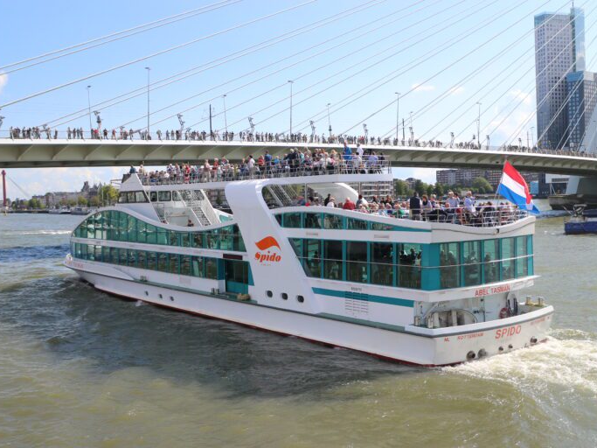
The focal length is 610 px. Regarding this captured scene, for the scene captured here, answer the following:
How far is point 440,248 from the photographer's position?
13.6m

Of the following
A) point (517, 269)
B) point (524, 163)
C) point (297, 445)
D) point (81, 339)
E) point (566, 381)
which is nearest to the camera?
point (297, 445)

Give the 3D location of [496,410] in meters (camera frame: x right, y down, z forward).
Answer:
(3.79, 3.58, 11.59)

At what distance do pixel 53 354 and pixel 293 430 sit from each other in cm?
812

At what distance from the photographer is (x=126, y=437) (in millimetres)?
11170

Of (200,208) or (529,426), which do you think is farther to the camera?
(200,208)

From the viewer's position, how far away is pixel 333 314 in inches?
606

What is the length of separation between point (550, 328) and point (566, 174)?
61.9m

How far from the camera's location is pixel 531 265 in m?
15.5

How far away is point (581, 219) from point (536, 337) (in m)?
49.2

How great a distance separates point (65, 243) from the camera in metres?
52.1

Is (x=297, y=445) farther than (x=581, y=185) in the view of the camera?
No

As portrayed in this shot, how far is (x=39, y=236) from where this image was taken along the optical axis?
62.2 meters

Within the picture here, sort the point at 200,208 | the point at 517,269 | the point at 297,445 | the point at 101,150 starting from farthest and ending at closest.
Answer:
the point at 101,150
the point at 200,208
the point at 517,269
the point at 297,445

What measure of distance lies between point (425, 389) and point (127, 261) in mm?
14170

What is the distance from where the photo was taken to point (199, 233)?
65.1 ft

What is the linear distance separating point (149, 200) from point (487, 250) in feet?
44.5

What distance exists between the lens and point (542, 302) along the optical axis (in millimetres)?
15560

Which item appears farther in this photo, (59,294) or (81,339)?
(59,294)

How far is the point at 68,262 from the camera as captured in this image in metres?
27.3

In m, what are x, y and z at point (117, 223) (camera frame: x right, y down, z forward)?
(-7.04, -0.02, 23.86)

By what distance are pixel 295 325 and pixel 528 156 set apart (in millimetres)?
49148

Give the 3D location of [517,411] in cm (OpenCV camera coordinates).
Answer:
(416, 357, 1150)
